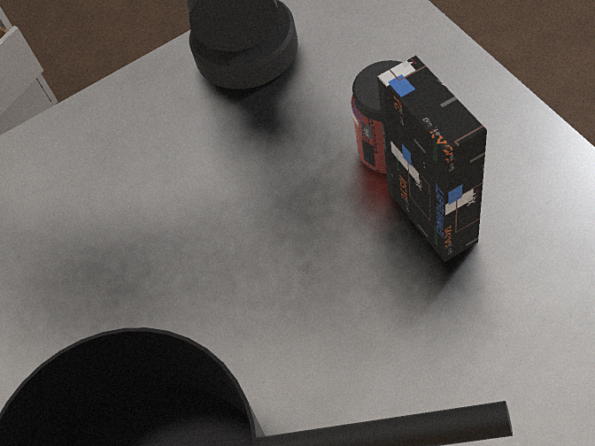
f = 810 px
1. What depth would a depth sensor at the camera report for the box at [432, 156]?
Around 61.8 centimetres.
2. What depth would a depth sensor at the camera report for the spot at [89, 34]?
Around 207.8 centimetres.
3. What depth would a depth sensor at the camera report for the spot at [452, 114]?
Around 60.7 centimetres.
4. What depth would a depth sensor at the camera report for the spot at [416, 429]?
Around 51.9 centimetres.
